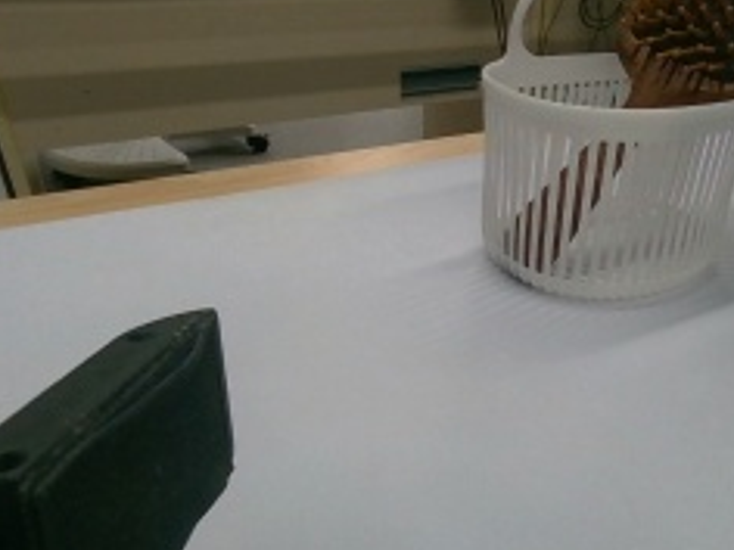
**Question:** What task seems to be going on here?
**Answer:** The robot seems to be putting a hairbrush into a white basket or taking it out.

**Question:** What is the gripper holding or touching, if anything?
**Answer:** Nothing that can be seen

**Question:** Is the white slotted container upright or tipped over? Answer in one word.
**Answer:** Upright

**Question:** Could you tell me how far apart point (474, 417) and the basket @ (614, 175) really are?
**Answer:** approximately 0.114 m

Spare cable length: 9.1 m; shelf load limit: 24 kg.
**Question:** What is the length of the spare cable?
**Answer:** The spare cable is 9.1 m long.

